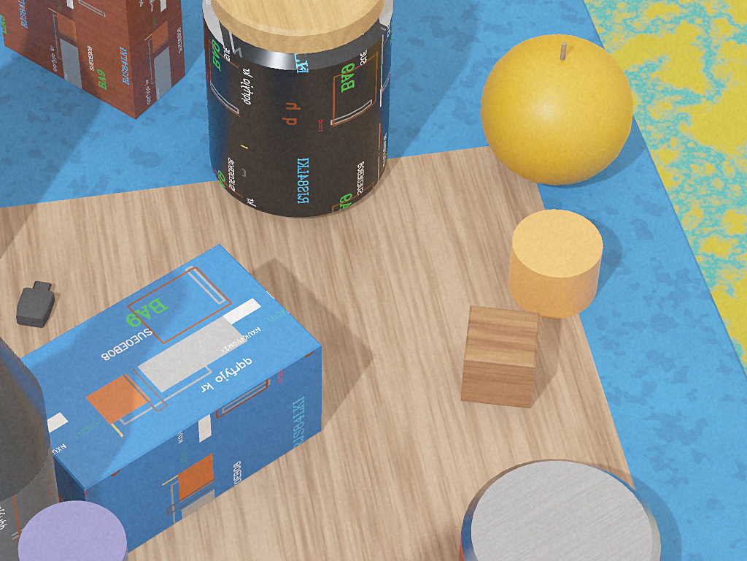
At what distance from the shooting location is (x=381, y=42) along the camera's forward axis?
1072mm

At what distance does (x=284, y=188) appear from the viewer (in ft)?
3.656

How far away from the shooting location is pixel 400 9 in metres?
1.237

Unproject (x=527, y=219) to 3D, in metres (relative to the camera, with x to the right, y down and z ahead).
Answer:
(0.074, -0.029, 1.099)

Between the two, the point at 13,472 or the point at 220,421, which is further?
the point at 220,421

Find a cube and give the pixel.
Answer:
(500,356)

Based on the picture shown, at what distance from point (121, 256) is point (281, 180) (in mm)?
86

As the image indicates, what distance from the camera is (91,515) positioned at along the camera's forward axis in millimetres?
646

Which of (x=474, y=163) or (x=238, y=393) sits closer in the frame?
(x=238, y=393)

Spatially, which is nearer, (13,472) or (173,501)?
(13,472)

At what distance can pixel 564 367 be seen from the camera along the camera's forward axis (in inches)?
42.51

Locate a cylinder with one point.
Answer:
(555,263)

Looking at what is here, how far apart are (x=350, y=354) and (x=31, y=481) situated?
0.756ft

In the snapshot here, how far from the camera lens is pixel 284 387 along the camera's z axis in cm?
100.6

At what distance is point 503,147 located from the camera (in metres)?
1.124

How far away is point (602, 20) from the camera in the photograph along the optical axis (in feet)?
7.261

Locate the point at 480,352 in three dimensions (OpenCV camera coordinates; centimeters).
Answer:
(4.8, 3.3, 104.3)

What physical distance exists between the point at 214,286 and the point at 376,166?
0.474 ft

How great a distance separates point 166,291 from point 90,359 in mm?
50
